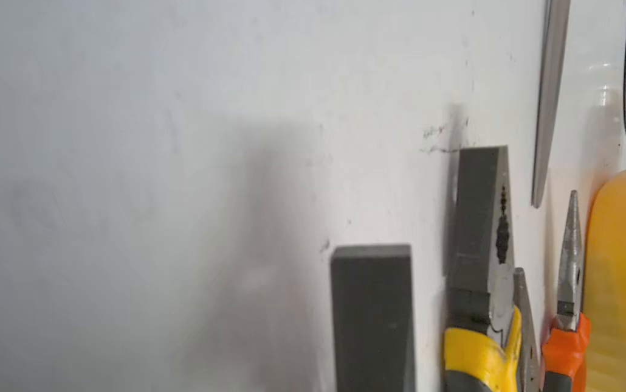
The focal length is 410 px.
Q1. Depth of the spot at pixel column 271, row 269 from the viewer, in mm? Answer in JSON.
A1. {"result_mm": 78}

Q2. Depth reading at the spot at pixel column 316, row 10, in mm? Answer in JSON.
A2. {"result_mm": 86}

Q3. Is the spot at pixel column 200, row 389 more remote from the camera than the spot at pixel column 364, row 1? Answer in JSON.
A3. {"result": false}

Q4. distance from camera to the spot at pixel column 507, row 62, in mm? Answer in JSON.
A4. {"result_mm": 157}

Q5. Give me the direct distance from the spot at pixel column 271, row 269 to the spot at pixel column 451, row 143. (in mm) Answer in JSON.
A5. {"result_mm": 77}

